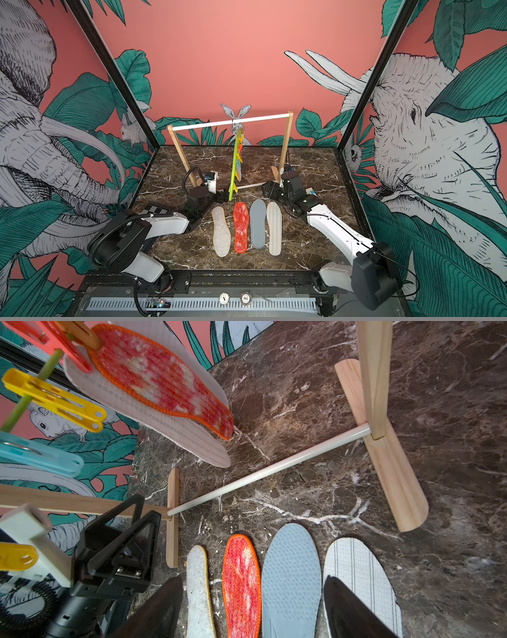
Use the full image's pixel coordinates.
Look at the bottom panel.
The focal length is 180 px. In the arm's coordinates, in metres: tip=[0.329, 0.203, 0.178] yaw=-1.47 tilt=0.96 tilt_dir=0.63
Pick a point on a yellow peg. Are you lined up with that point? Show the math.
Yellow peg: pixel (55, 398)
Spot straight below the gripper: (328, 564)
Gap right in the image ~ -0.126 m
Gap up in the image ~ 0.118 m
Image right, in the arm's axes = (cos(yaw), sin(yaw)) = (cos(-1.47), sin(-1.47)) = (0.101, -0.995)
Image up, in the arm's axes = (-sin(yaw), cos(yaw)) = (0.995, 0.101)
Move = gap right * image right + gap up * image up = -0.126 * (0.101, -0.995) + 0.118 * (0.995, 0.101) = (0.105, 0.137) m
New position = tip + move = (0.329, 0.203) + (0.105, 0.137) = (0.434, 0.340) m
Length of the move = sqrt(0.105**2 + 0.137**2) = 0.173 m
Lined up (within 0.02 m)? 0.173 >= 0.02, so no
